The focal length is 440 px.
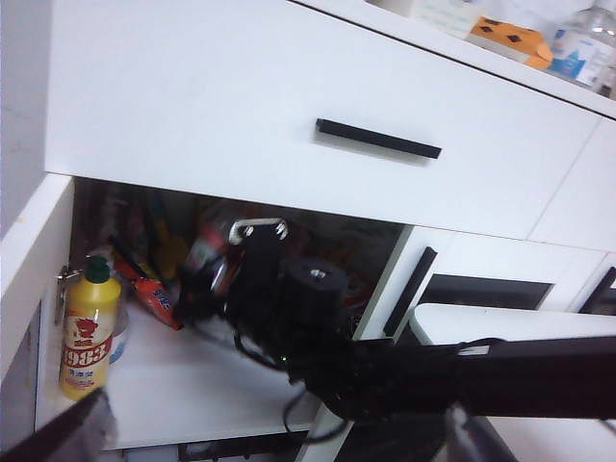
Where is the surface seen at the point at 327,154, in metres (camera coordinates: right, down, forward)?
(0.012, -0.080, 0.451)

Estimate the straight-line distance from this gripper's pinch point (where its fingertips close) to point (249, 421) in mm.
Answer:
672

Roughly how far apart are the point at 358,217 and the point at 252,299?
154mm

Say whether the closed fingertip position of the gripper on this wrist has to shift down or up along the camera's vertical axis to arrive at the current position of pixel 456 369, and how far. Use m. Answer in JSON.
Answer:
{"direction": "down", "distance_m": 0.070}

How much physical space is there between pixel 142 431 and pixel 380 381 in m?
0.430

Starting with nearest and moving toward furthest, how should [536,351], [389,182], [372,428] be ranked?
[536,351], [389,182], [372,428]

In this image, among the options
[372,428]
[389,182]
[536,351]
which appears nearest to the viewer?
[536,351]

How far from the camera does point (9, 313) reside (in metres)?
0.267

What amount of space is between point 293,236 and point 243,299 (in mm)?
534

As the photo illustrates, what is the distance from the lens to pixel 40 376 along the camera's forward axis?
42.5 cm

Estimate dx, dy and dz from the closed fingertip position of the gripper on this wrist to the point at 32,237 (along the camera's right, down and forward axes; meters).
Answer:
(-0.185, -0.034, 0.205)

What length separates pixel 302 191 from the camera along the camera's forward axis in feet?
1.525

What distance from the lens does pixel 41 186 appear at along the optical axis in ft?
1.167

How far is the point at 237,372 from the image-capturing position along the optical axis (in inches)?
30.67

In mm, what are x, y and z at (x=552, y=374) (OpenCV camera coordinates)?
(162, 98, 301)

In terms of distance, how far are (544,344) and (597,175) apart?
1.270 ft

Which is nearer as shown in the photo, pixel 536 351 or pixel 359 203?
pixel 536 351

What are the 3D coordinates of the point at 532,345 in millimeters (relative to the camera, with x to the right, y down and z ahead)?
(165, 86, 335)

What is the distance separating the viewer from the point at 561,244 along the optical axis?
0.667m

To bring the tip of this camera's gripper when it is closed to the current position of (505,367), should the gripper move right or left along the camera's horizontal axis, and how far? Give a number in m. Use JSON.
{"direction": "right", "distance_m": 0.148}

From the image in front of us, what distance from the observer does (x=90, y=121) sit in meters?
0.363

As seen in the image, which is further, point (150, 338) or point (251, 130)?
point (150, 338)

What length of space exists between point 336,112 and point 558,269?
0.490 metres

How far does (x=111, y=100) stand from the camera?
359 millimetres

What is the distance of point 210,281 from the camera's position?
0.476 meters

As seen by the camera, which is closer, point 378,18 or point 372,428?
point 378,18

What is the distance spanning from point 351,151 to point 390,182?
66 millimetres
